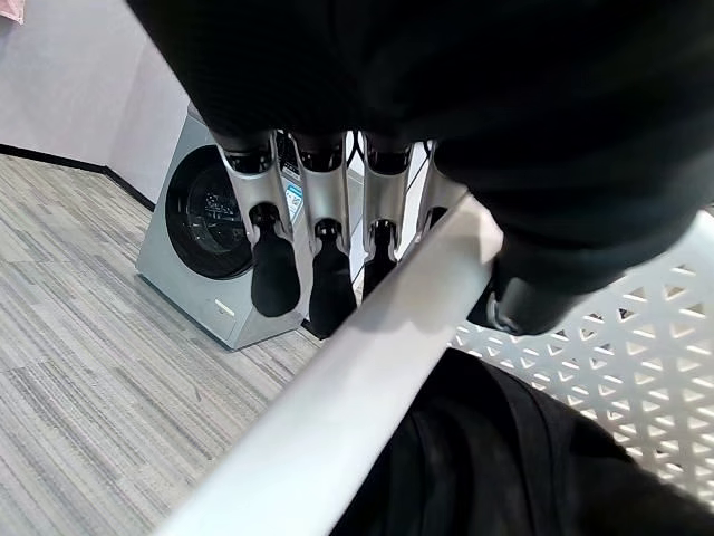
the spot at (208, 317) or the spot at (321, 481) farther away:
The spot at (208, 317).
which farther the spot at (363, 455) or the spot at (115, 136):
The spot at (115, 136).
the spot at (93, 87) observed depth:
162.8 centimetres.
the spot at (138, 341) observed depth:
107.2 centimetres.
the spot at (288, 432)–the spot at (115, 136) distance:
236.2 centimetres.
